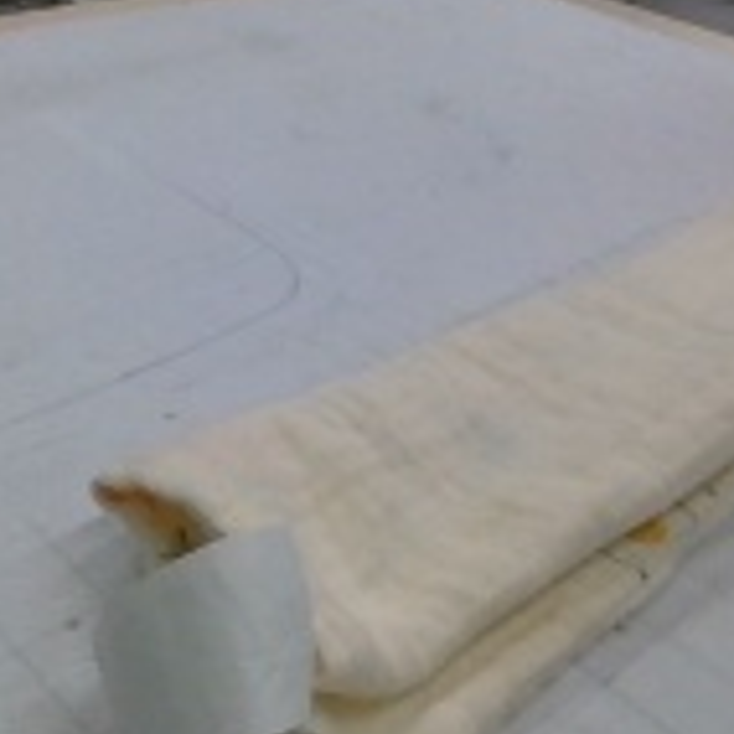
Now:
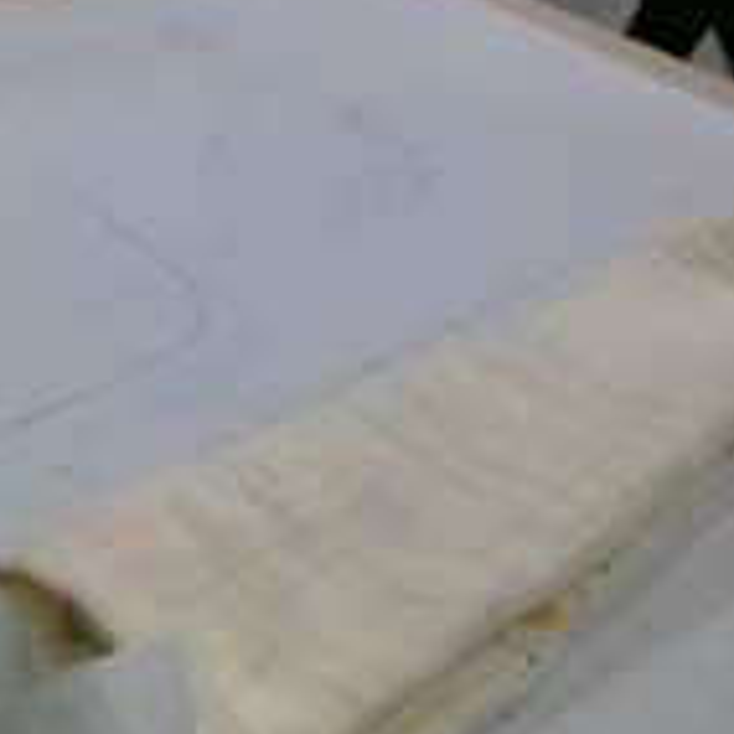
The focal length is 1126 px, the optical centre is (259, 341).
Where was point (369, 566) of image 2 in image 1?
[473, 484]
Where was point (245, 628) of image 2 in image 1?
[354, 542]
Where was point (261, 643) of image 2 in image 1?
[370, 556]
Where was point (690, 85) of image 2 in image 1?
out of view
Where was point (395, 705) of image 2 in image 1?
[507, 609]
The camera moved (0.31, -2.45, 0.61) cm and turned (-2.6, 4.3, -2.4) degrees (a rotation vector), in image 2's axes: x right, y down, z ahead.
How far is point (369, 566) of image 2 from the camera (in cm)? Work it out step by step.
In image 1: (473, 484)
Lens distortion: small
With the camera's turn undone = (473, 484) rotated by (2.6, -4.3, 2.4) degrees = (381, 438)
Disparity in y = 438 - 566 = -128 px
Pixels from centre = 438 - 341 = 97 px
Depth = (focal length · move down - pixels from centre · move ahead) / disparity = (1126 · (-2.45) - 97 · 0.61) / (-128) = (-2758.7 - 59.17) / (-128) = -2817.87 / (-128) = 22.0 cm
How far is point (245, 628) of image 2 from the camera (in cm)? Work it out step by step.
In image 1: (354, 542)
Lens distortion: small
With the camera's turn undone = (354, 542) rotated by (2.6, -4.3, 2.4) degrees = (262, 491)
Disparity in y = 491 - 628 = -137 px
Pixels from centre = 491 - 341 = 150 px
Depth = (focal length · move down - pixels from centre · move ahead) / disparity = (1126 · (-2.45) - 150 · 0.61) / (-137) = (-2758.7 - 91.5) / (-137) = -2850.2 / (-137) = 20.8 cm
